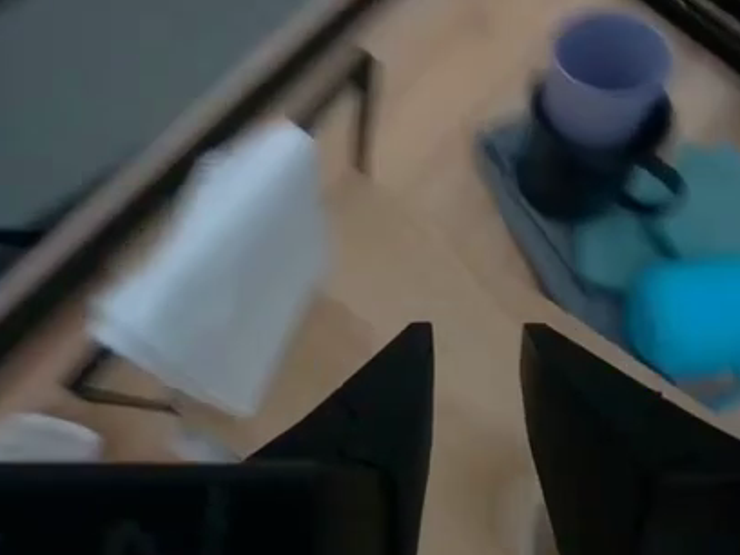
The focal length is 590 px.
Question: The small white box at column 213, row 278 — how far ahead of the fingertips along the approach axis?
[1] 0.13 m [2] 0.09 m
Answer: 1

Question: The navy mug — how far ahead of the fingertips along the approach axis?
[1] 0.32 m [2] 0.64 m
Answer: 1

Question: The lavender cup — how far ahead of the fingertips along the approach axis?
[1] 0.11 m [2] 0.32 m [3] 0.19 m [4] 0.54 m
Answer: 2

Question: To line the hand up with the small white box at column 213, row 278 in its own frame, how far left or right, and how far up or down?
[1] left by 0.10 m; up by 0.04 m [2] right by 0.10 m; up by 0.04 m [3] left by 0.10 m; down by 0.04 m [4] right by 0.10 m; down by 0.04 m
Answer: 3

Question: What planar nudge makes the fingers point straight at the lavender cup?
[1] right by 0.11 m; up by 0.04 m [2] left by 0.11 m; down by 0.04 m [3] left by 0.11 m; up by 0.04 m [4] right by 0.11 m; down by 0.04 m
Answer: 1

